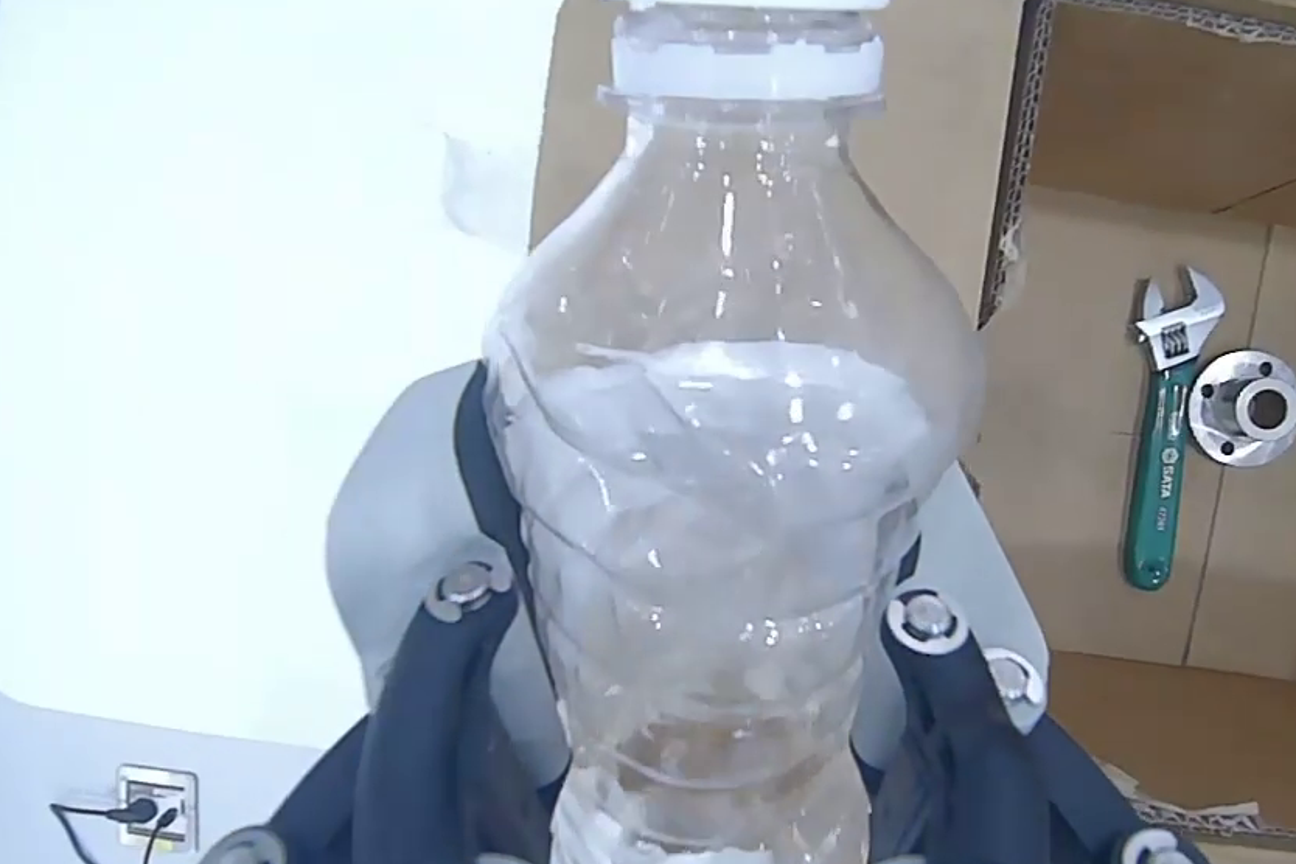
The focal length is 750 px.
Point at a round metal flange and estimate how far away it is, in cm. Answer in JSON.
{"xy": [1250, 404], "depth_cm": 34.9}
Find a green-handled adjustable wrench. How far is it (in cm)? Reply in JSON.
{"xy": [1174, 336], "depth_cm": 34.7}
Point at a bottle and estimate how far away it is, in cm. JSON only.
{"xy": [731, 381], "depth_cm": 8.4}
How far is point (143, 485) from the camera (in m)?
0.362
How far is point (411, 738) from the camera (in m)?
0.079
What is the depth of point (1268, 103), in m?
0.236
